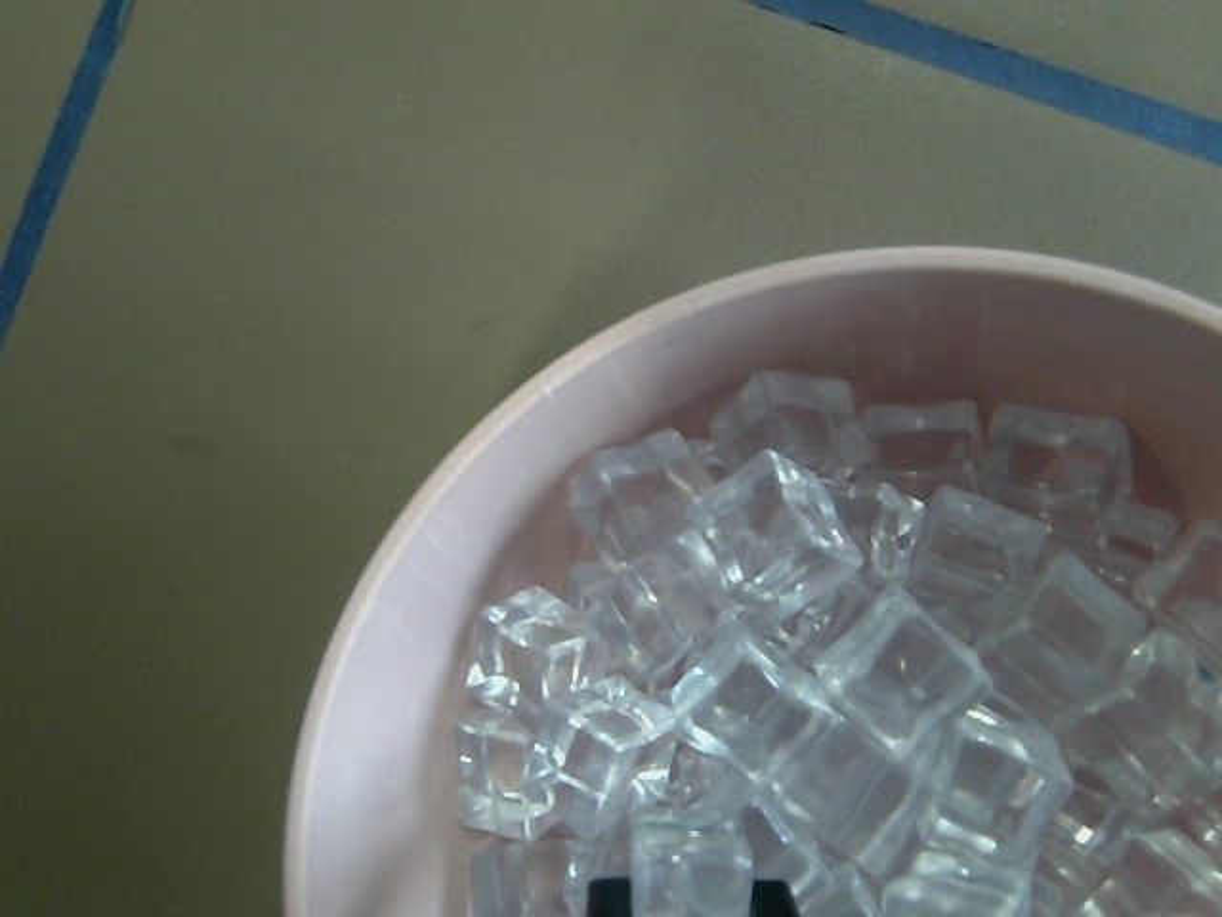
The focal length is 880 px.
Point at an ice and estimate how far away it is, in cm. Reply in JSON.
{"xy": [795, 415], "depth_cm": 18.8}
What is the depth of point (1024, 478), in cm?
17.9
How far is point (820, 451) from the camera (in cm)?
18.6
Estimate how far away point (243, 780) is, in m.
0.248
